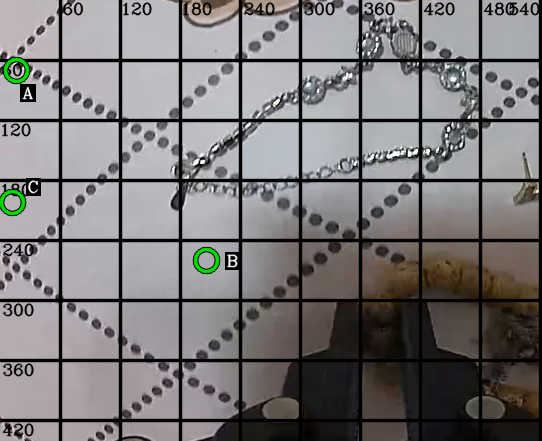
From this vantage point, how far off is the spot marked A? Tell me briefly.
Somewhere near 5.8 in.

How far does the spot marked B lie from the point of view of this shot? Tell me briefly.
Looks like 5.3 in.

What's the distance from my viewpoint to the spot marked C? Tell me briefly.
I'd say 5.8 in.

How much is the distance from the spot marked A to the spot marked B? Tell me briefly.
Close to 3.6 in.

